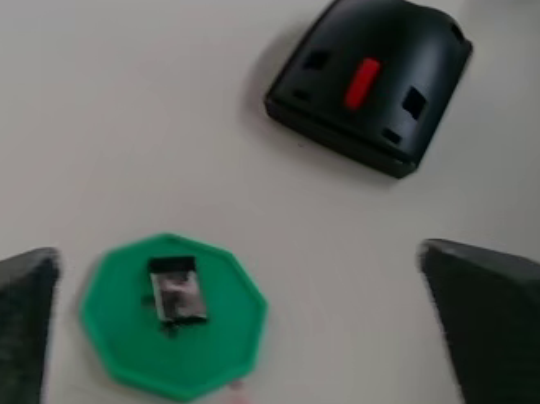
The green octagonal disc @ (182, 365) is roughly 0.046 m across.
